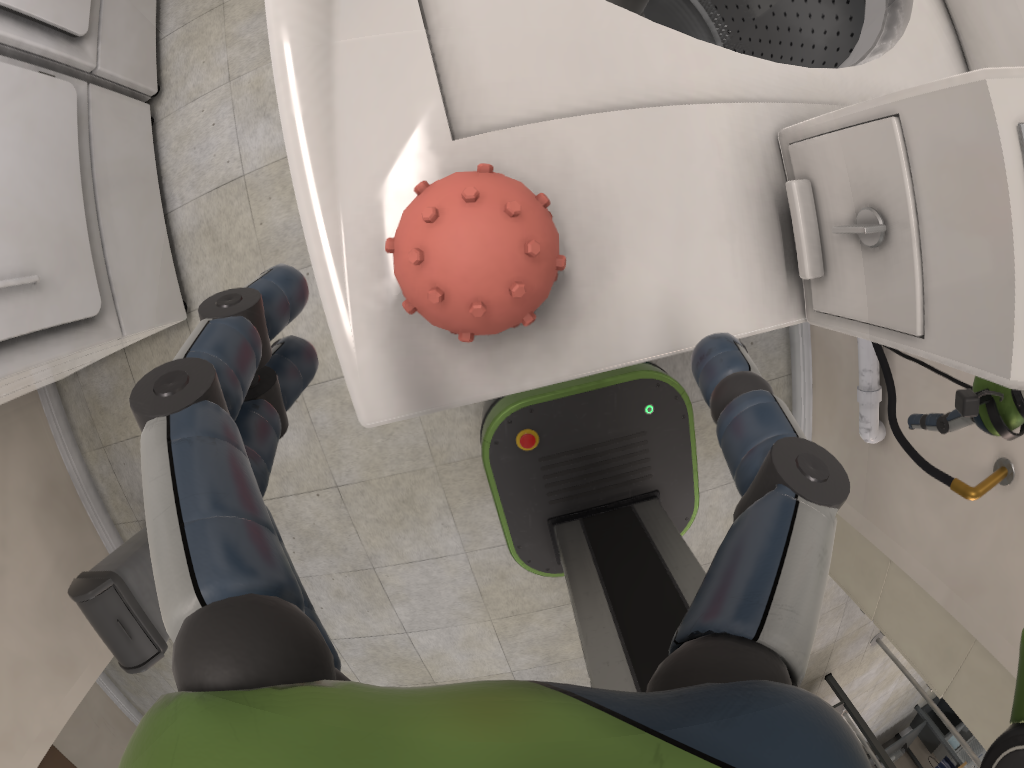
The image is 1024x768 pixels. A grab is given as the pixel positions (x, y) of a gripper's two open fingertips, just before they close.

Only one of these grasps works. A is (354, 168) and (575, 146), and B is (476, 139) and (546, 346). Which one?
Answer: B

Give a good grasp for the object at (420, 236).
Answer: [[417, 344], [538, 162]]

